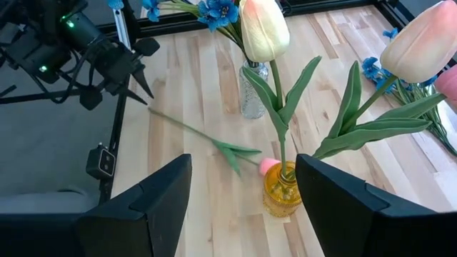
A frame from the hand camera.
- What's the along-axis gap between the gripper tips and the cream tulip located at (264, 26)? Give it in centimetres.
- 7.4 cm more.
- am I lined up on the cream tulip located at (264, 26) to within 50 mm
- Nope.
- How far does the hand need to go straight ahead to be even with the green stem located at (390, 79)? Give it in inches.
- 2.5 in more.
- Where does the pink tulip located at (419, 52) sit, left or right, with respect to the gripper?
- It's right for the pink tulip located at (419, 52).
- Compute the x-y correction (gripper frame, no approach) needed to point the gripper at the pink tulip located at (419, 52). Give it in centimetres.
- Go 9.7 cm to the right and 4.9 cm up.
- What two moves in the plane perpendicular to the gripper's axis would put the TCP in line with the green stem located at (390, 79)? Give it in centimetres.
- The alignment correction needed for the green stem located at (390, 79) in the gripper's frame is 10.2 cm to the right and 3.1 cm up.
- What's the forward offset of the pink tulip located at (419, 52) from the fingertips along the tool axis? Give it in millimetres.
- The pink tulip located at (419, 52): 39 mm.
